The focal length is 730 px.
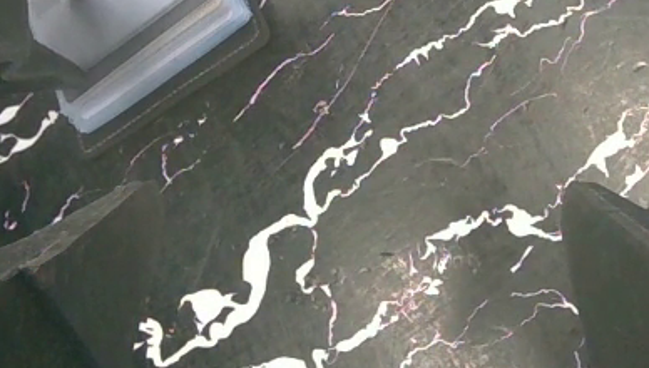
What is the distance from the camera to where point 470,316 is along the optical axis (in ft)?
0.845

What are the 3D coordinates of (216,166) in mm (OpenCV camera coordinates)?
(-44, -8, 302)

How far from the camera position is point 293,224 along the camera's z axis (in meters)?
0.286

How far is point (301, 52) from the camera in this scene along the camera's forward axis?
11.47 inches

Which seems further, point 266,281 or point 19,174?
point 19,174

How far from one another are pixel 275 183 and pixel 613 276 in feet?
0.610

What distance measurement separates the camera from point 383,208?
27.3 centimetres

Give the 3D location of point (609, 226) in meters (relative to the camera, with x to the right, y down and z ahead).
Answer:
(0.048, 0.007, 0.119)

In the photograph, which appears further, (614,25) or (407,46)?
(407,46)

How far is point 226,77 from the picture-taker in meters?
0.304

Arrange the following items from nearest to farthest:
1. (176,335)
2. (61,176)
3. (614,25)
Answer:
(614,25) < (176,335) < (61,176)

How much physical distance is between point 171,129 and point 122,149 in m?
0.025

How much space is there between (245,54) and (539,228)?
0.446ft

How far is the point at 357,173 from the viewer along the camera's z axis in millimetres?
278

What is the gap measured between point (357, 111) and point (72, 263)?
0.182 meters

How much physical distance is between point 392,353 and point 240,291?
0.215 ft

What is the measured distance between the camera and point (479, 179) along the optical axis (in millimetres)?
260

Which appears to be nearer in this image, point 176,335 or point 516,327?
point 516,327

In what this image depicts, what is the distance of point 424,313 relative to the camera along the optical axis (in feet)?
0.866

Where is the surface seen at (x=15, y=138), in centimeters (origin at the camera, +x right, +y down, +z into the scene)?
(-14.2, -2.2, 34.4)

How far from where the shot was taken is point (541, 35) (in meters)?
0.255

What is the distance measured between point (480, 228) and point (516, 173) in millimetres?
23

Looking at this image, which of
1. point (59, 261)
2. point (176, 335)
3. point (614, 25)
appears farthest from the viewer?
point (176, 335)
